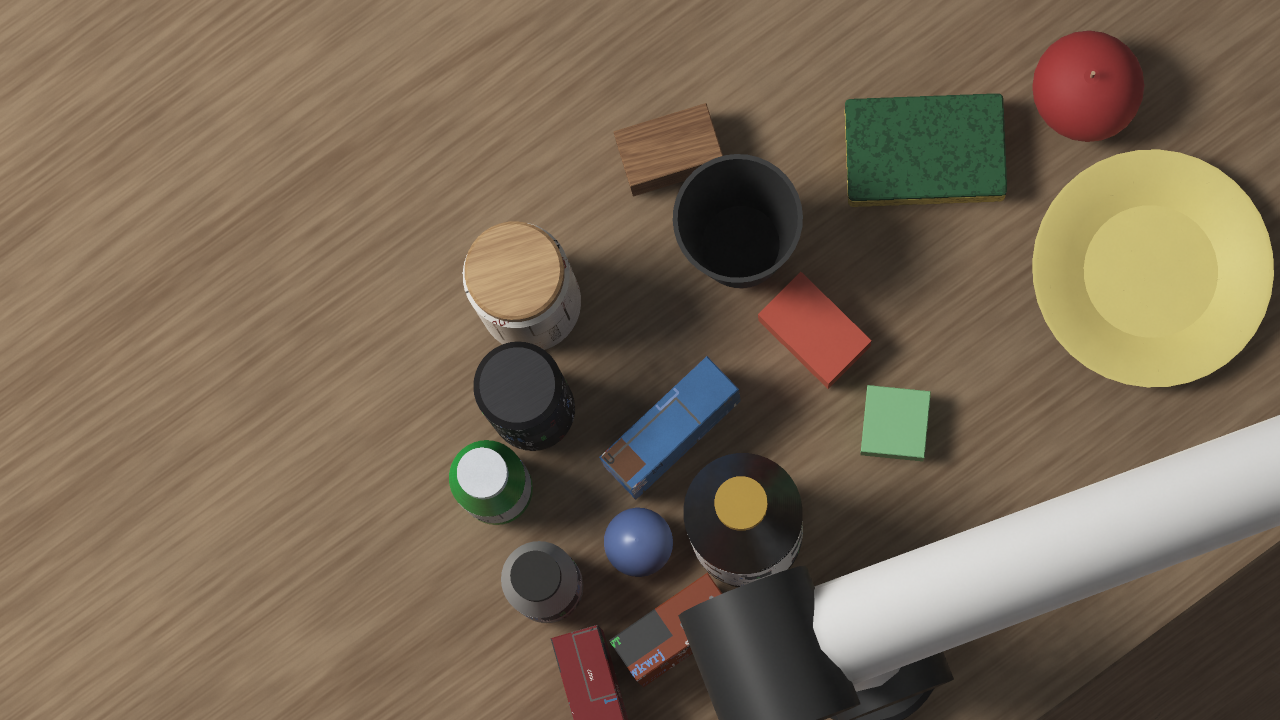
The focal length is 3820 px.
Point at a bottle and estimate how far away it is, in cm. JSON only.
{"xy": [542, 582], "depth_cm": 228.1}
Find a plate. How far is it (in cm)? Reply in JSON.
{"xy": [1153, 268], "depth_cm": 238.6}
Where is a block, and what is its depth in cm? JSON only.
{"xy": [895, 423], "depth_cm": 236.1}
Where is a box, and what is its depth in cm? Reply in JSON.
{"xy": [661, 633], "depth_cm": 228.2}
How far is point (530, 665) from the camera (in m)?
2.377
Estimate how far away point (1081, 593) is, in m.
1.955
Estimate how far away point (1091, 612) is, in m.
2.366
